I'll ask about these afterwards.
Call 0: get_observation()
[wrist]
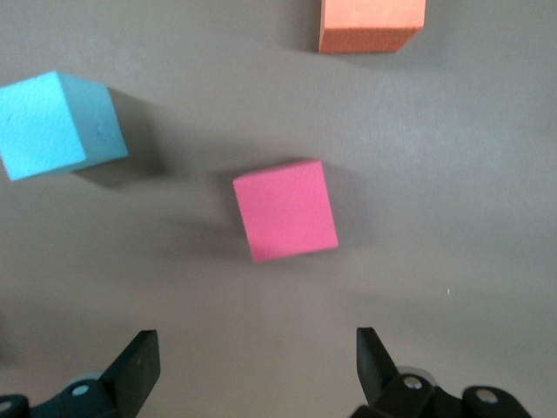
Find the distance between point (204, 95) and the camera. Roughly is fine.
11 inches
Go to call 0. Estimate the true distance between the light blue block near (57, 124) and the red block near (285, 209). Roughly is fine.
6 inches
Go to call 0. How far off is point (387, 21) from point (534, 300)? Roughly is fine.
10 inches
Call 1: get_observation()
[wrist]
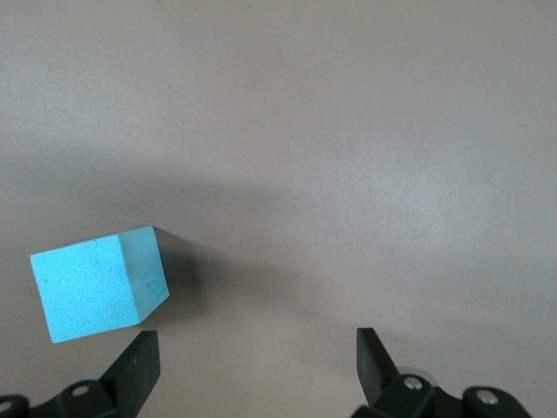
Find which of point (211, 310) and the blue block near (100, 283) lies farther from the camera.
Point (211, 310)
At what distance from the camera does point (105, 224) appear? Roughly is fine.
11 inches
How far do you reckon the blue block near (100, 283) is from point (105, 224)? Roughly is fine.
3 inches
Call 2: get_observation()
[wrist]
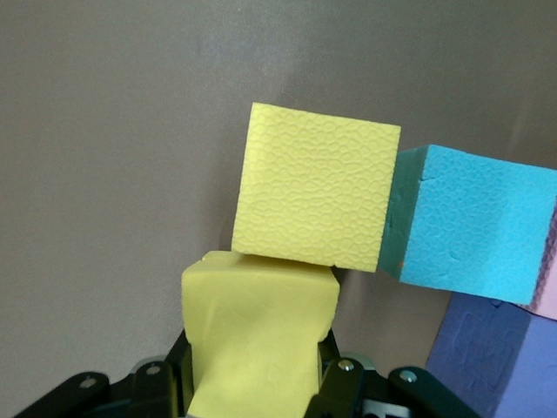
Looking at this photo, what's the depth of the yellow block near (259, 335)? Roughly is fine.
5 inches
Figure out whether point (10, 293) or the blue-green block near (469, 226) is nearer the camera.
The blue-green block near (469, 226)
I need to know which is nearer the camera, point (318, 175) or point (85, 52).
Point (318, 175)
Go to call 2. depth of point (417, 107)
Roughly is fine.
8 inches
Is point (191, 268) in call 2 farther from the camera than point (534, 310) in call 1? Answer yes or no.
No
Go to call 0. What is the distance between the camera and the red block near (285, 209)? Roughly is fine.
9 inches
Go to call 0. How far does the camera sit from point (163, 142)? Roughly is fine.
11 inches
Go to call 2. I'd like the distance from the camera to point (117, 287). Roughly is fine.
8 inches
